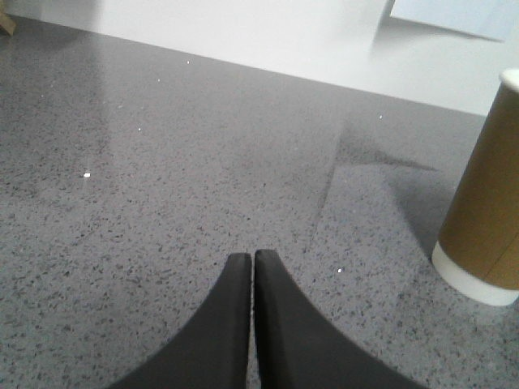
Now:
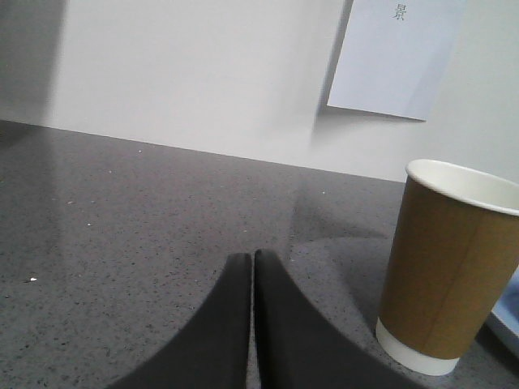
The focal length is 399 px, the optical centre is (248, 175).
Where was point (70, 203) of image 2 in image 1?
[120, 107]
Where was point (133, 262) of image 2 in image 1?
[183, 168]
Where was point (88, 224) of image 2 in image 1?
[139, 129]
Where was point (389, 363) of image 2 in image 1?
[444, 288]
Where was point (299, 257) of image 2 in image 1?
[353, 178]
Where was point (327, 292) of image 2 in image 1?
[381, 214]
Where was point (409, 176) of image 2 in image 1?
[503, 84]
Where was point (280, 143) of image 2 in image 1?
[337, 61]
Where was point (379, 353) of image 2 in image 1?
[435, 278]
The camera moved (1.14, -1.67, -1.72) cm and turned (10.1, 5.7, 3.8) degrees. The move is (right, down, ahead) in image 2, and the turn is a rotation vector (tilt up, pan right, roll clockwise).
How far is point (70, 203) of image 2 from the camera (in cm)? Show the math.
In image 1: (120, 107)
Lens distortion: small
Without the rotation = (120, 107) rotated by (-10.1, -5.7, -3.8) degrees = (74, 187)
Parallax in y = 187 − 203 = -16 px
Pixels from centre = 187 − 175 = 12 px
Depth = (focal length × move down − pixels from centre × move ahead) / parallax = (399 × (-1.67) − 12 × (-1.72)) / (-16) = (-666.33 − (-20.64)) / (-16) = -645.69 / (-16) = 40.4 cm
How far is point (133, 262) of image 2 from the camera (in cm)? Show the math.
In image 1: (183, 168)
Lens distortion: small
Without the rotation = (183, 168) rotated by (-10.1, -5.7, -3.8) degrees = (142, 245)
Parallax in y = 245 − 262 = -17 px
Pixels from centre = 245 − 175 = 70 px
Depth = (focal length × move down − pixels from centre × move ahead) / parallax = (399 × (-1.67) − 70 × (-1.72)) / (-17) = (-666.33 − (-120.4)) / (-17) = -545.93 / (-17) = 32.1 cm
